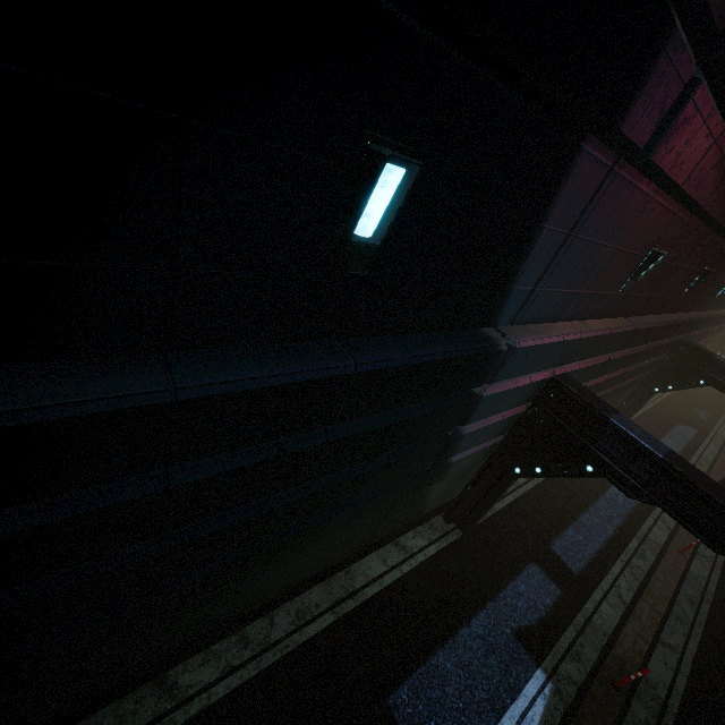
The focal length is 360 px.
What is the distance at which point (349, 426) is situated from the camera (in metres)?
4.00

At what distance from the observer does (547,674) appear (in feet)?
24.4

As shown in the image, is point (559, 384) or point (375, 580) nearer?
point (559, 384)

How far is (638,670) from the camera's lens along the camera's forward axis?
8.13 m

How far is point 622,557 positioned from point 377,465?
34.1 ft

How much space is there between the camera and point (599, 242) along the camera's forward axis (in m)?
5.01

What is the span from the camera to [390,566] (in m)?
8.13

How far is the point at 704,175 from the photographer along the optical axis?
5.02 meters

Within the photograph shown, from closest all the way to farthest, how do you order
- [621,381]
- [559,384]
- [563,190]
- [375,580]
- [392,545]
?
1. [563,190]
2. [559,384]
3. [375,580]
4. [392,545]
5. [621,381]

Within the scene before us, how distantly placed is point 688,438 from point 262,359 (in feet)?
81.4

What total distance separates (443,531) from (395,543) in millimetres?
1478

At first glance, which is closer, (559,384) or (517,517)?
(559,384)

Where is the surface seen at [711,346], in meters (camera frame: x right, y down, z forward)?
(26.17, -1.23, 27.14)

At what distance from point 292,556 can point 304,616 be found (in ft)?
5.78

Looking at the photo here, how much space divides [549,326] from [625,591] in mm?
8634

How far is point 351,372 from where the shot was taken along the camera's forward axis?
129 inches

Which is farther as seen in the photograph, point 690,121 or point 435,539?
point 435,539

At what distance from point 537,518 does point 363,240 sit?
37.0ft

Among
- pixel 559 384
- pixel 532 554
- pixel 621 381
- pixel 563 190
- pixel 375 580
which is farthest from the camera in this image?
pixel 621 381

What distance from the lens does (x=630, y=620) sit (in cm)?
910

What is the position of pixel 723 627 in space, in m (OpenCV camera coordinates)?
(9.91, 7.26, 9.95)

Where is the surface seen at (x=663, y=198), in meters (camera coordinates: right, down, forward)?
(4.39, -2.39, 5.29)

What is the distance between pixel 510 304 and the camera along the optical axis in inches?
183
